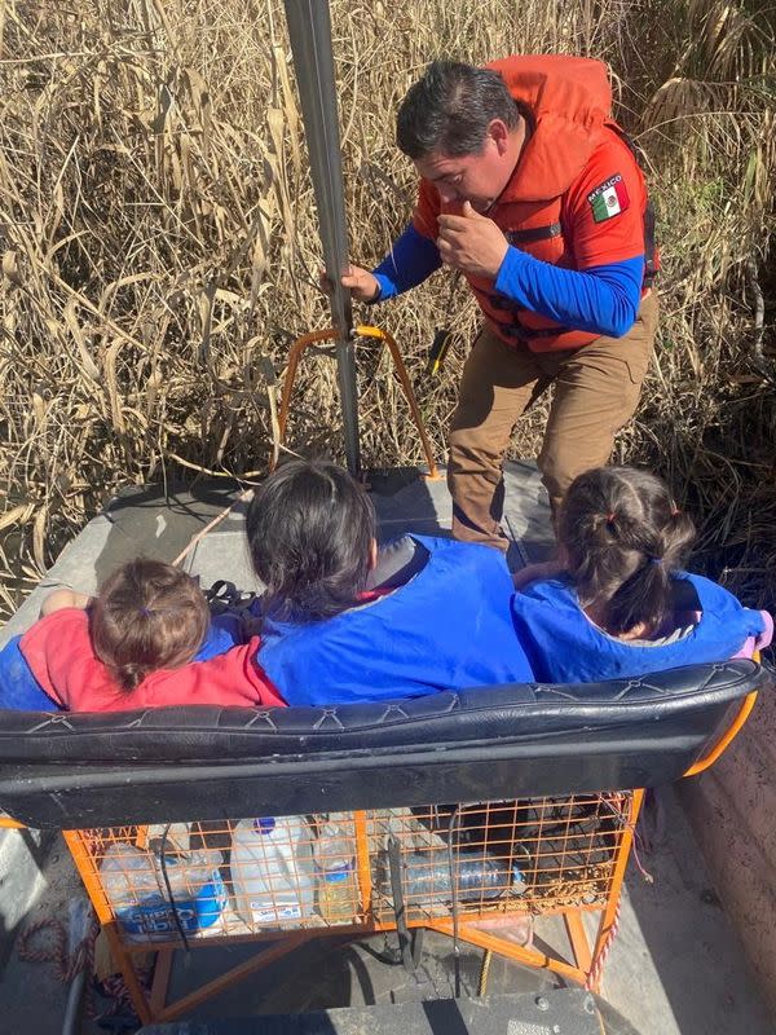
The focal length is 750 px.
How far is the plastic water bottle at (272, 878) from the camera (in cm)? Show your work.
Edge pixels: (271, 818), (271, 925)
Actual size ≈ 21.5 cm
Size in the image = 925 - 818 = 107 px
Distance = focal length · actual size / size in the image = 750 · 21.5 / 107 = 150.7 cm
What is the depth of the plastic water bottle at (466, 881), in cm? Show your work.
Edge pixels: (403, 883), (523, 875)
Actual size ≈ 25.3 cm
Size in the image = √((523 - 403)² + (883 - 875)²) = 120 px
Distance = focal length · actual size / size in the image = 750 · 25.3 / 120 = 158.1 cm
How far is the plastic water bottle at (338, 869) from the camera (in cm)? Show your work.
Edge pixels: (333, 813), (338, 924)
Actual size ≈ 22.8 cm
Size in the image = √((338 - 333)² + (924 - 813)²) = 111 px
Distance = focal length · actual size / size in the image = 750 · 22.8 / 111 = 154.1 cm
